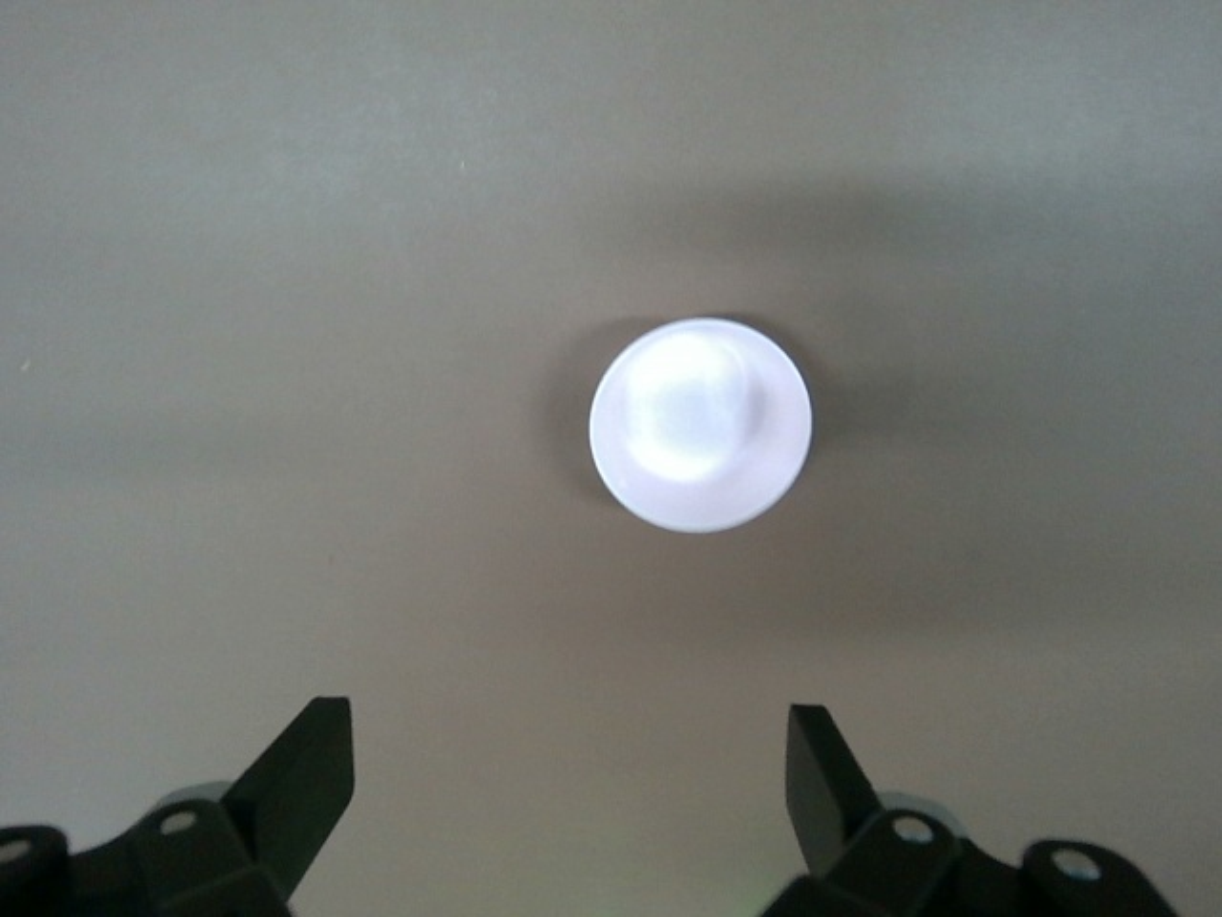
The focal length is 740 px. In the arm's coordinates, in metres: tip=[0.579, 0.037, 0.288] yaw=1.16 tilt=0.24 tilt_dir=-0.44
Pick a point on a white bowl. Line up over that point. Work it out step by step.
White bowl: at (701, 421)
Spot straight below the gripper: (599, 431)
Gap right in the image ≈ 0.059 m
Gap up in the image ≈ -0.003 m
Image right, in the arm's axes = (cos(yaw), sin(yaw)) = (cos(1.16), sin(1.16)) = (0.399, 0.917)
Image up, in the arm's axes = (-sin(yaw), cos(yaw)) = (-0.917, 0.399)
Move = gap right × image right + gap up × image up = 0.059 × (0.399, 0.917) + (-0.003) × (-0.917, 0.399) = (0.026, 0.053) m
Target = tip + move = (0.579, 0.037) + (0.026, 0.053) = (0.605, 0.090) m
Length of the move = √(0.026² + 0.053²) = 0.059 m
Lined up before moving (within 0.02 m)? 0.059 ≥ 0.02, so no
